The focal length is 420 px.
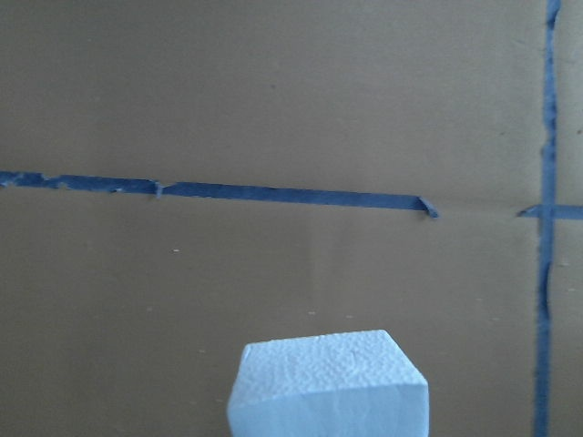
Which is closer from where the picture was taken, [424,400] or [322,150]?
[424,400]

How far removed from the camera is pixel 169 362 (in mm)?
286

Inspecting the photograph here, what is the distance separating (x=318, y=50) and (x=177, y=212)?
5.85 inches

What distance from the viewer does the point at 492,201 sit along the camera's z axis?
292 mm

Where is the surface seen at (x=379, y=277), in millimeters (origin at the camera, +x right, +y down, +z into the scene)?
(60, 41, 289)

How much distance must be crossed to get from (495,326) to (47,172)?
0.32m

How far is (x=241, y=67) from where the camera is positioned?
0.29 meters

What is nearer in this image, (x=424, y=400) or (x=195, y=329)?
(x=424, y=400)

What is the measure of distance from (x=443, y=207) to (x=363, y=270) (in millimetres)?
71

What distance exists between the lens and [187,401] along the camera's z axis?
28.6 cm

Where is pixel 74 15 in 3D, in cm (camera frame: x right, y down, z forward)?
(-15.1, -13.9, 29.0)

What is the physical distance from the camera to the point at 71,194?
0.943ft

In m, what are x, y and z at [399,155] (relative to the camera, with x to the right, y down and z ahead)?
(0.074, -0.043, 0.291)

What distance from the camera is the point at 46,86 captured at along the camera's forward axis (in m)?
0.29

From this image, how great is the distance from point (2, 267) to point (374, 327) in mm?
257

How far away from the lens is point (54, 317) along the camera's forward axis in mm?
285

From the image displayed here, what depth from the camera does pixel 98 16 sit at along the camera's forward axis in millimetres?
290

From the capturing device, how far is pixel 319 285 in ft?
0.95

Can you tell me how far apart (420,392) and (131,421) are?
0.766ft

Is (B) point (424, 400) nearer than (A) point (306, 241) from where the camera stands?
Yes

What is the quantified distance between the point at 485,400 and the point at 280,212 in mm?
191
